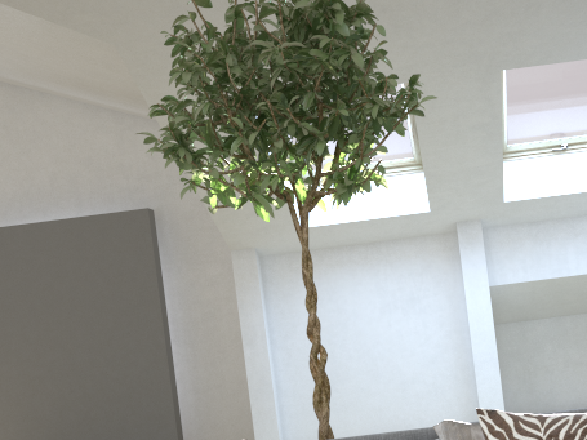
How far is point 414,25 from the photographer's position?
6.89m

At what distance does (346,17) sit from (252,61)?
0.32 meters

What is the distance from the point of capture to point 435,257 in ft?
30.9

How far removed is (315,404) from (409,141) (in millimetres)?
5685

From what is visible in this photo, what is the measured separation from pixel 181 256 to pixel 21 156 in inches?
67.3

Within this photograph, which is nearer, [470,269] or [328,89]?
[328,89]

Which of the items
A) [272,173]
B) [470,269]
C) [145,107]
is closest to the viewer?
[272,173]

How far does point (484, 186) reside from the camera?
8.73 m

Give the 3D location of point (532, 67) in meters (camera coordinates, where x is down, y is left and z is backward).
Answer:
(-1.07, -1.67, -8.02)

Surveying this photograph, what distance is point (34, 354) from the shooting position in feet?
34.1

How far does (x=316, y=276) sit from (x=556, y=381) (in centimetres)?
240

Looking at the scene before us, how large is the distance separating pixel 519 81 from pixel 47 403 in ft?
16.6

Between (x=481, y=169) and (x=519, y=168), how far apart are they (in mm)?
625

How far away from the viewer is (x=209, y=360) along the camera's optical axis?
10481 mm

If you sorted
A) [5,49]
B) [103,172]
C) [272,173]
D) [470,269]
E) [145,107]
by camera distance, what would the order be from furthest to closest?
1. [103,172]
2. [145,107]
3. [470,269]
4. [5,49]
5. [272,173]

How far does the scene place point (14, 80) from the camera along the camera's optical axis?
34.5ft

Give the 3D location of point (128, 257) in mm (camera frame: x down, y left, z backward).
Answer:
(342, 1432, -10334)

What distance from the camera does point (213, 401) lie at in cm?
1044

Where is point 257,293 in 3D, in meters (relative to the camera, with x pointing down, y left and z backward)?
(0.60, 0.29, -9.44)

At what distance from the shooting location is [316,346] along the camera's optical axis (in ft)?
11.0

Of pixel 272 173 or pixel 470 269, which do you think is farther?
pixel 470 269

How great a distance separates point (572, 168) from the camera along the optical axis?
29.3 feet
